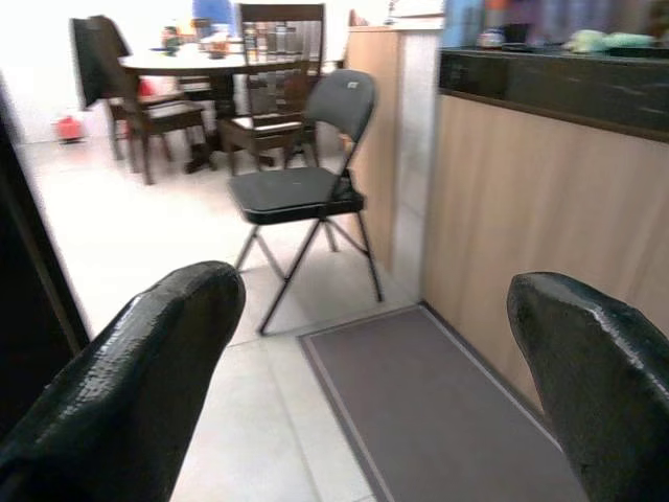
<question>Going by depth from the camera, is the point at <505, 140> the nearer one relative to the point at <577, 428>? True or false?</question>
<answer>False.</answer>
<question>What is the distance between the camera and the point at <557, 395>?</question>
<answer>The distance between the camera and the point at <557, 395> comes out to 83 mm.</answer>
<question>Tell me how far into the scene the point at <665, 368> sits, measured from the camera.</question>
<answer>As far as I can tell, the point at <665, 368> is 62 mm from the camera.</answer>
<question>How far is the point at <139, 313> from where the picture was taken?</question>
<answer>In camera coordinates, the point at <139, 313> has a depth of 72 mm.</answer>
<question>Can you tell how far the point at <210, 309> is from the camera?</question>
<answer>The point at <210, 309> appears at a camera distance of 88 mm.</answer>
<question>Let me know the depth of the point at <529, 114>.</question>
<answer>The camera is separated from the point at <529, 114> by 905 mm.</answer>
